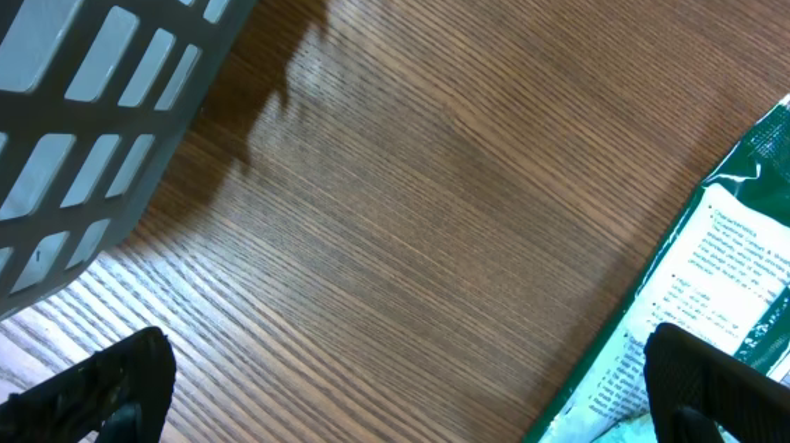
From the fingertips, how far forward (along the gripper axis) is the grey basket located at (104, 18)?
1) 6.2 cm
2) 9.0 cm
1) 6.2 cm
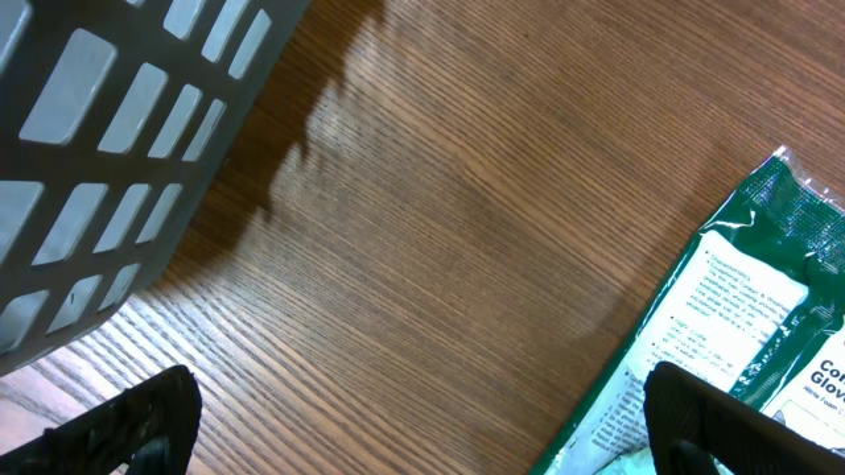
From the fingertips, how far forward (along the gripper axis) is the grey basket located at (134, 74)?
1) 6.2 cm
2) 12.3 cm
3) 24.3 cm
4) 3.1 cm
1) 6.2 cm
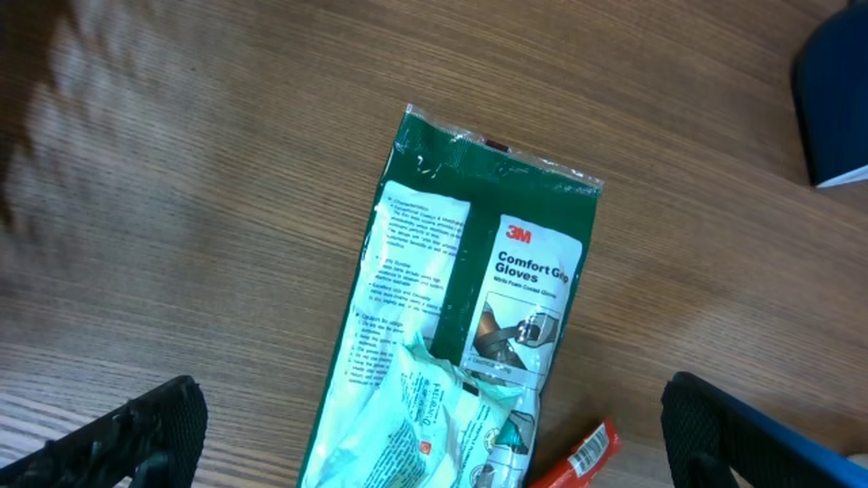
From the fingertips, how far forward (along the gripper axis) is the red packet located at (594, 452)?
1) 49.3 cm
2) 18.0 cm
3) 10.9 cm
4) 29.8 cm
3) 10.9 cm
